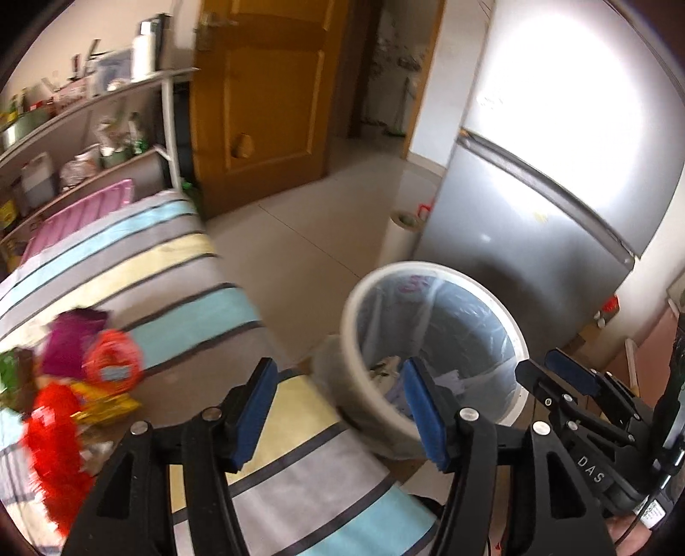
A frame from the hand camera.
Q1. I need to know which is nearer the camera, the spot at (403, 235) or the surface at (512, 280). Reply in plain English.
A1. Pretty sure it's the surface at (512, 280).

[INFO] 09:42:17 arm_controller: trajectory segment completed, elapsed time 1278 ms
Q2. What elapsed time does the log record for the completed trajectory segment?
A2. 1278 ms

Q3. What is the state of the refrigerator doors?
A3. The refrigerator doors are shut.

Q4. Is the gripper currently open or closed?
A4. It is open.

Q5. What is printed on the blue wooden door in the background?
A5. The door is brown, not blue.

